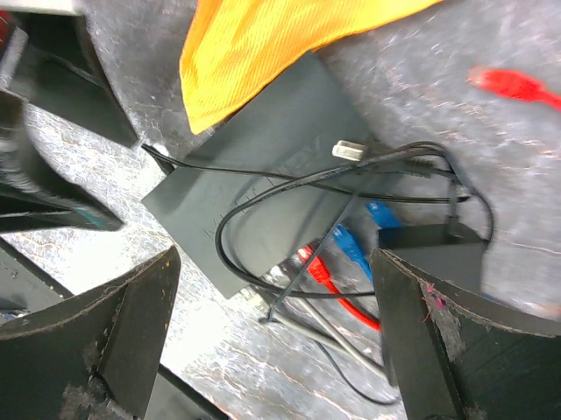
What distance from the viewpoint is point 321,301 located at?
28.0 centimetres

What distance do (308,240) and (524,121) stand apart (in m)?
0.16

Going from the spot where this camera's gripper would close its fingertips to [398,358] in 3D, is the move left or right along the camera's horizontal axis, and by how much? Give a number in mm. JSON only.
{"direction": "right", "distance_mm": 43}

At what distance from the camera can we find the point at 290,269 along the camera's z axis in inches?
10.80

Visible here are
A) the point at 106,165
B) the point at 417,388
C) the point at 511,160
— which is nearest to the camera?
the point at 417,388

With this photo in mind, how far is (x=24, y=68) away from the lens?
183 millimetres

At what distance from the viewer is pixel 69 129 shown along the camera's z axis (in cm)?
27.2

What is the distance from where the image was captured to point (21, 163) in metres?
0.13

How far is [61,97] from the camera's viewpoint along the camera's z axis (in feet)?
0.67

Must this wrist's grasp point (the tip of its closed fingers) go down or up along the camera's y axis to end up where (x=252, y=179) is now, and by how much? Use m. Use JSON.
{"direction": "up", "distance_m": 0.042}

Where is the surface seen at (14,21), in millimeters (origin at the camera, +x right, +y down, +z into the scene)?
(-99, -71, 127)

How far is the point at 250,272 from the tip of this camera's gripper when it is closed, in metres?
0.11

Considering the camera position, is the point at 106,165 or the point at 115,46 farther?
the point at 106,165

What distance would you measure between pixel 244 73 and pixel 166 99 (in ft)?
0.21

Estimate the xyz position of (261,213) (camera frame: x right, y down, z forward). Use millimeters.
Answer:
(-12, 2, 240)

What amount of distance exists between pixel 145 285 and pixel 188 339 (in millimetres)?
223

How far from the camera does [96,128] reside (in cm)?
22.8

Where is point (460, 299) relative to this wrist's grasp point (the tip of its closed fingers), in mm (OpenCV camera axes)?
(49, 3, -60)

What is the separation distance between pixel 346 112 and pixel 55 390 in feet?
0.64

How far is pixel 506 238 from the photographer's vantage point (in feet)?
0.80

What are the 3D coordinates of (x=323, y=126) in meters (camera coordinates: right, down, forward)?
(0.029, -0.054, 0.218)

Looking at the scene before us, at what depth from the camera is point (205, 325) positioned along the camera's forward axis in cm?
30.5

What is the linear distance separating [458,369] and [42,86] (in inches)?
9.36

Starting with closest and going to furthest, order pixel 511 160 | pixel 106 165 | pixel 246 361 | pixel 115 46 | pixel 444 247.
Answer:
pixel 444 247
pixel 511 160
pixel 115 46
pixel 106 165
pixel 246 361

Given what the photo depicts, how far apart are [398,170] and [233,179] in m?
0.11

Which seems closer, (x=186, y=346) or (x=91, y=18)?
(x=91, y=18)
